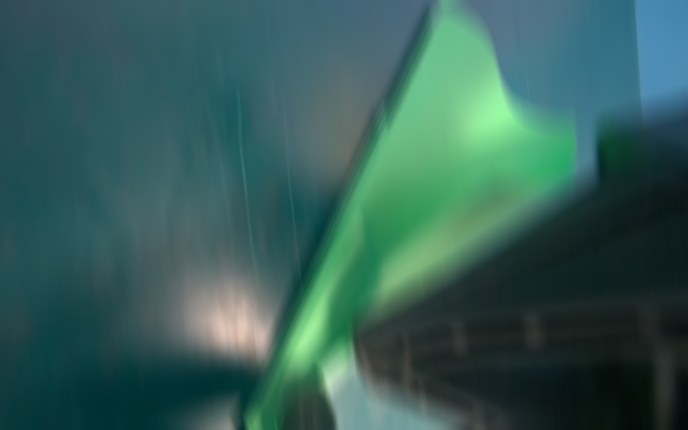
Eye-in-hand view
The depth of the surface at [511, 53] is 18.3 cm.
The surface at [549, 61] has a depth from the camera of 21.8 cm.
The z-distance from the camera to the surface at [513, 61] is 18.5 cm.
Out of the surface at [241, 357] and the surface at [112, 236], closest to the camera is the surface at [112, 236].
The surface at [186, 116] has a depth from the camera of 7.2 cm.
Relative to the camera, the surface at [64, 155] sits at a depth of 5.7 cm.
